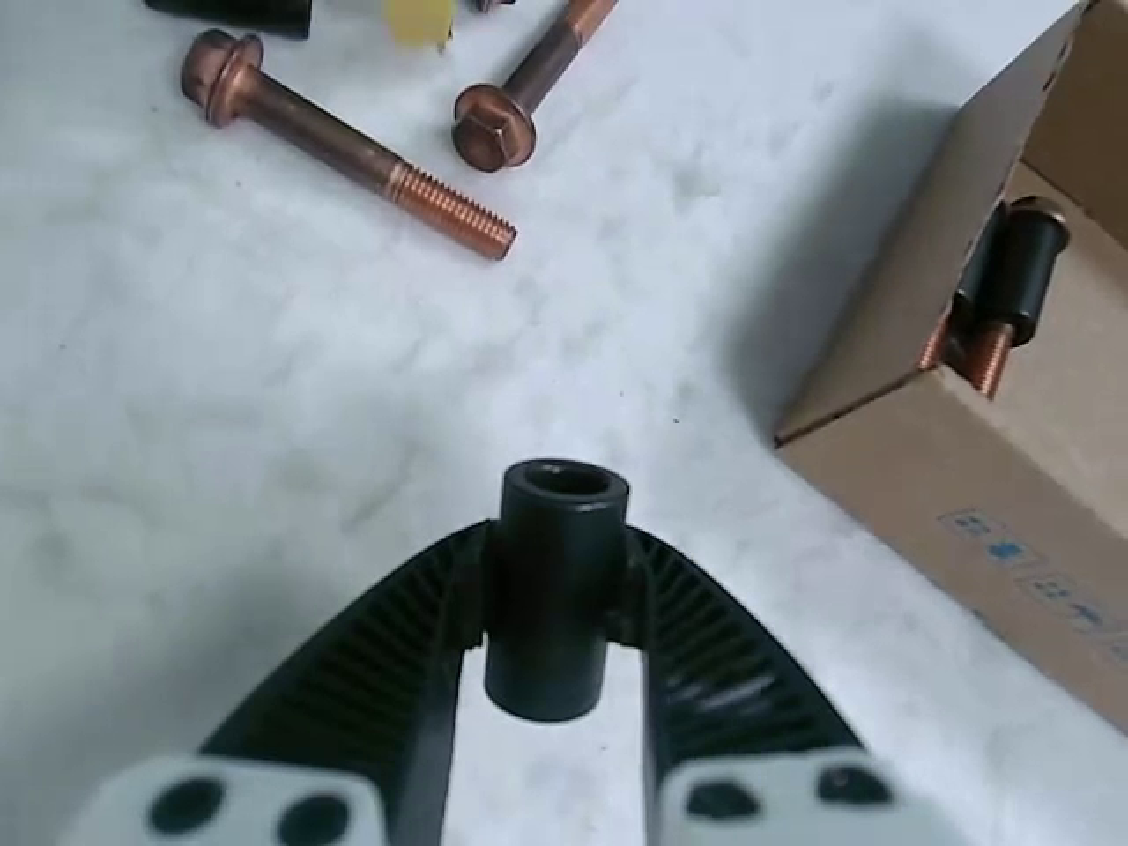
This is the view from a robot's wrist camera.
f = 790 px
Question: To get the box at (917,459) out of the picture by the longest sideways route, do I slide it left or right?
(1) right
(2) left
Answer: 2

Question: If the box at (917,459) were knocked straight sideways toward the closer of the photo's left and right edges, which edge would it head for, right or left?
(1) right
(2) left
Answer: 1

